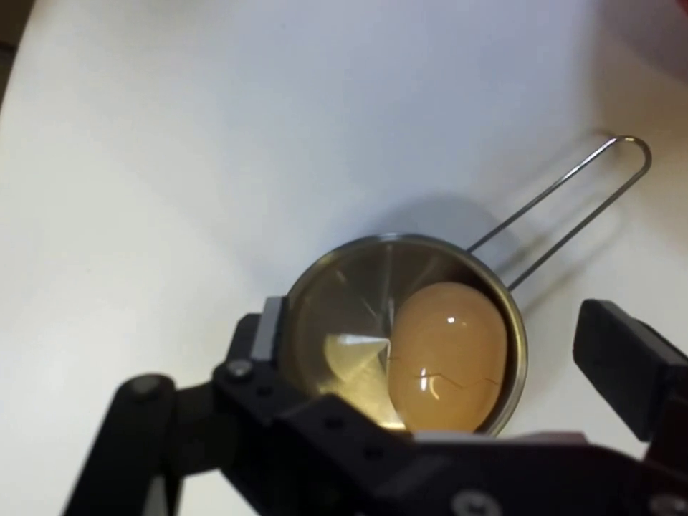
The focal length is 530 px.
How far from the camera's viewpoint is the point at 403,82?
0.730 feet

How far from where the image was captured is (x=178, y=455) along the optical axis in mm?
104

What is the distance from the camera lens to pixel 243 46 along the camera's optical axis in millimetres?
227

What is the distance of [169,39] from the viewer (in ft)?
0.755

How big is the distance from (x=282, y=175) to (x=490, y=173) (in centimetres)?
9.0

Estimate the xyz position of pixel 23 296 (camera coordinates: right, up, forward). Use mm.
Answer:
(-159, -19, 257)

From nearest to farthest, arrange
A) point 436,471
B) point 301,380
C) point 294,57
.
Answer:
1. point 436,471
2. point 301,380
3. point 294,57

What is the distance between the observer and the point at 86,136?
0.241 metres

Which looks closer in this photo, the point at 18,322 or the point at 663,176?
the point at 663,176

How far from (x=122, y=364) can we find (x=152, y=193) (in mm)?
86

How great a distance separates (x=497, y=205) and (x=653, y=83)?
75 mm

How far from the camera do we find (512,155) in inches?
8.73

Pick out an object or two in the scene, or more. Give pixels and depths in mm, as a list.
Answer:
- pan (338, 294): 205 mm

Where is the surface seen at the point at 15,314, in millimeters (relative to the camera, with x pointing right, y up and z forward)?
(-164, -28, 259)

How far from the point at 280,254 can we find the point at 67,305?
0.111m

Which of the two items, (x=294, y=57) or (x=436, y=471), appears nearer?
(x=436, y=471)

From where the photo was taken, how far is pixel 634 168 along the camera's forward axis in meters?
0.217

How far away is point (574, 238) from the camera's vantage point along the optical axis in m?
0.224
